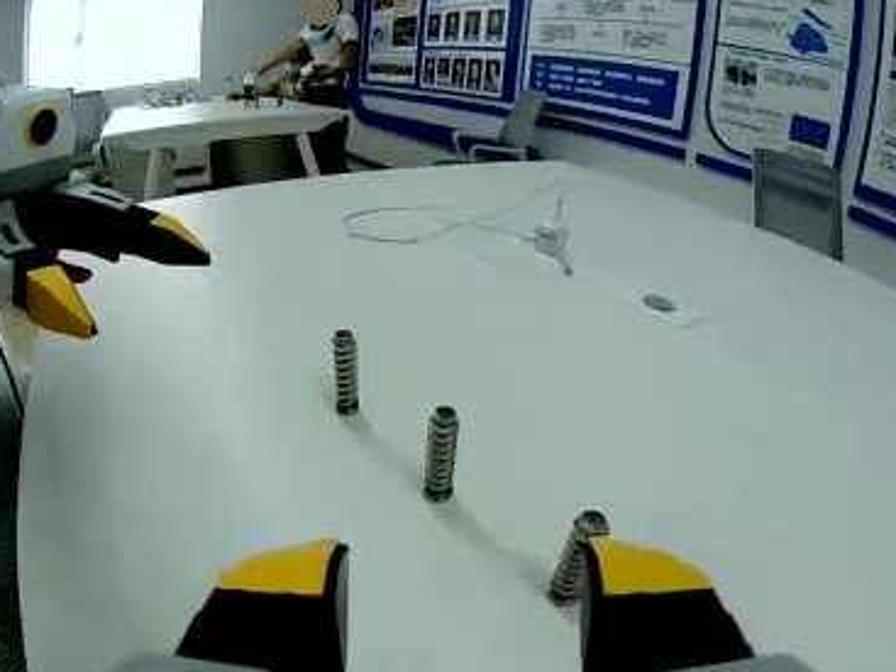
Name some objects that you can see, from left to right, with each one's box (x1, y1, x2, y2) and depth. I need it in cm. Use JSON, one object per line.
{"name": "white table", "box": [100, 100, 347, 198], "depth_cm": 181.7}
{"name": "metal spring", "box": [332, 330, 359, 415], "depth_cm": 31.7}
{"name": "metal spring", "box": [425, 406, 459, 501], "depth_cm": 25.2}
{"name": "gray mesh chair", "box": [452, 88, 547, 161], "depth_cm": 281.6}
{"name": "metal spring", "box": [547, 511, 610, 606], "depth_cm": 21.0}
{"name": "gray mesh chair", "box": [754, 149, 842, 261], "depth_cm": 131.7}

